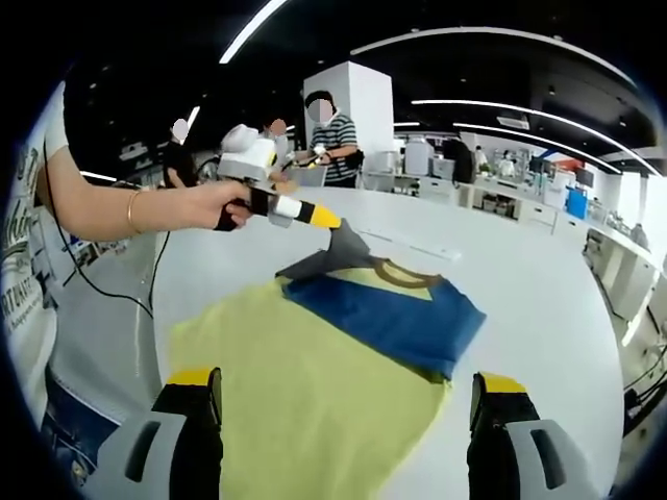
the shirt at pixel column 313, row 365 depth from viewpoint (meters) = 0.239
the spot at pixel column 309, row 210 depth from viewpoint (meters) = 0.270
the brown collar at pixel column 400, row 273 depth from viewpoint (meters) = 0.407
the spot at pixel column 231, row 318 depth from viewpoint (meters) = 0.314
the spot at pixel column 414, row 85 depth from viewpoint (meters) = 3.136
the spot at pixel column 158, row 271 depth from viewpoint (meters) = 0.478
